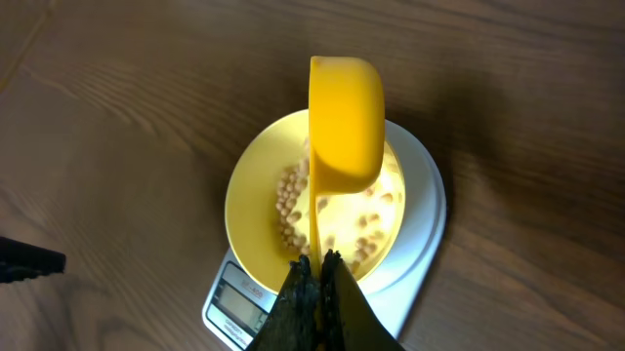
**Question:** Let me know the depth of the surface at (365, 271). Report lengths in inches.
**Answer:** 7.7 inches

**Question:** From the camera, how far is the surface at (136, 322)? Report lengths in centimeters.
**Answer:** 32.4 centimeters

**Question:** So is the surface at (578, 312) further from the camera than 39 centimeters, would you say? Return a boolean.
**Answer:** false

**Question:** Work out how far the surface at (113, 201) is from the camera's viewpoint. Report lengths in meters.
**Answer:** 0.395 meters

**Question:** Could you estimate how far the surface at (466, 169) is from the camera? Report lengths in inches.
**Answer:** 9.5 inches

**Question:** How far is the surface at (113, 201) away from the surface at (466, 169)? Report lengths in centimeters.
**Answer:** 39.8 centimeters

